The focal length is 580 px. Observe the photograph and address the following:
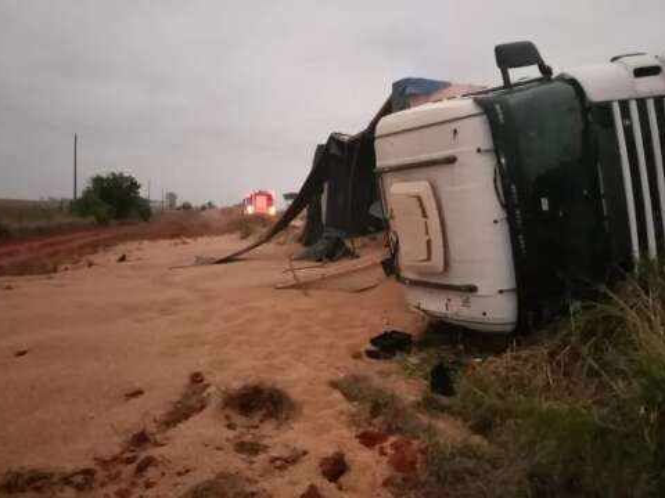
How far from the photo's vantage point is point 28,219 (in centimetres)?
3425

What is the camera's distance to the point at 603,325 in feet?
10.2

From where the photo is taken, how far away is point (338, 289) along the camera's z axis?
650cm

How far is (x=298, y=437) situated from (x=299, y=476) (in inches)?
15.2

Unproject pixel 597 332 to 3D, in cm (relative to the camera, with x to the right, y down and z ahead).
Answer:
(144, 46, 311)

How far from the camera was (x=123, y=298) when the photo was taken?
6861 millimetres

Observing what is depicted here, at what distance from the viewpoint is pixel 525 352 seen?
128 inches

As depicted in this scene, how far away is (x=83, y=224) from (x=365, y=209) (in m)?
31.2

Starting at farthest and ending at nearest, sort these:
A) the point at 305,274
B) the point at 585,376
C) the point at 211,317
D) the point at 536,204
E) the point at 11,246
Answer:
1. the point at 11,246
2. the point at 305,274
3. the point at 211,317
4. the point at 536,204
5. the point at 585,376

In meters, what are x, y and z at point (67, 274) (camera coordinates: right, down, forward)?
(-4.35, 0.42, 9.80)

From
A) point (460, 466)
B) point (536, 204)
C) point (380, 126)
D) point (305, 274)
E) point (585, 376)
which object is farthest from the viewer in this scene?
point (305, 274)

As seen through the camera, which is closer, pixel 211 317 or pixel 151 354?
pixel 151 354

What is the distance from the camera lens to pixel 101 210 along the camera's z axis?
38987 mm

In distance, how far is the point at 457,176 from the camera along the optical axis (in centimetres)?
339

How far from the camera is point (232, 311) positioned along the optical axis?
5.72m

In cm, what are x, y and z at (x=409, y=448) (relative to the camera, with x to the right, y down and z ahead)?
(34, 88, 256)

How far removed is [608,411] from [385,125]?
243cm

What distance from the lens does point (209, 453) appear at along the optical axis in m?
2.66

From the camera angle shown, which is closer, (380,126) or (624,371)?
(624,371)

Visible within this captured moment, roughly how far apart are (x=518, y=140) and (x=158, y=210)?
7922cm

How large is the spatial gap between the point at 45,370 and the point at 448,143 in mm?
3019

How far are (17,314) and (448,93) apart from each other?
18.4ft
